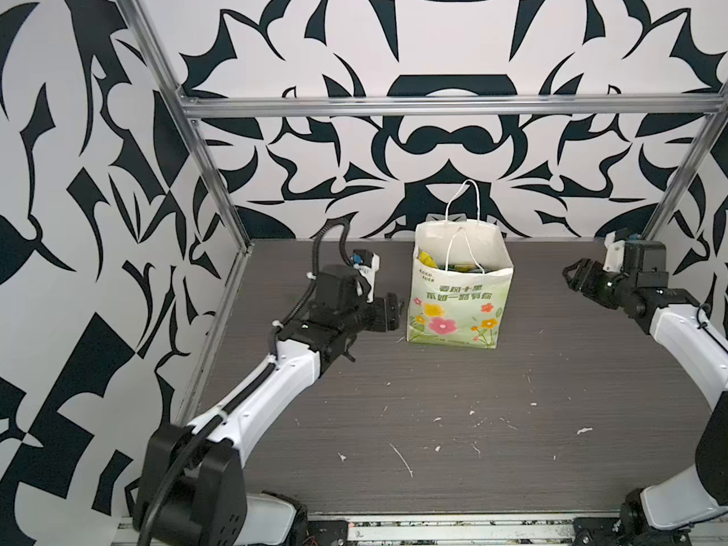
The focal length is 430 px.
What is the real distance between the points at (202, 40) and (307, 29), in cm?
22.3
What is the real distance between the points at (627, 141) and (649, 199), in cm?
20.9
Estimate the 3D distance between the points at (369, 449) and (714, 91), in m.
1.072
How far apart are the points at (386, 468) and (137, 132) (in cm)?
80.7
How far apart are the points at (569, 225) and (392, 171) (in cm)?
54.3
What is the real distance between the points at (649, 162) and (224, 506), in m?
1.151
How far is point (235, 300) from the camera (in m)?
1.134
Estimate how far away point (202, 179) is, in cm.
108.1
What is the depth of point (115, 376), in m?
0.775
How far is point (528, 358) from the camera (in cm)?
101.2
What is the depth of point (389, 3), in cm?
81.0
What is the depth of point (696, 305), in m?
0.618
